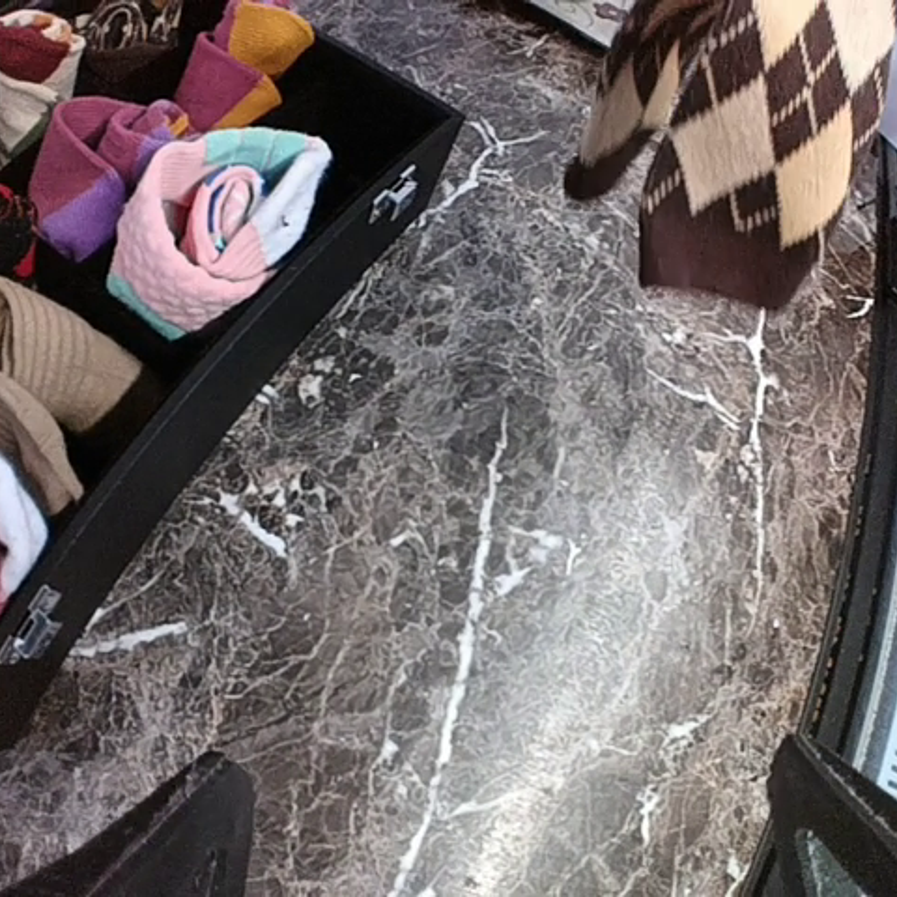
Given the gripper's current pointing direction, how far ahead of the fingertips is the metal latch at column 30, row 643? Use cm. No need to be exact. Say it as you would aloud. Six centimetres
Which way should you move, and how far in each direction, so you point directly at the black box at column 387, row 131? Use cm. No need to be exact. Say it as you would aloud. Left by six centimetres, up by eleven centimetres
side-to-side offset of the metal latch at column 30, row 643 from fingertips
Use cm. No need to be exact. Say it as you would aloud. Left by fifteen centimetres
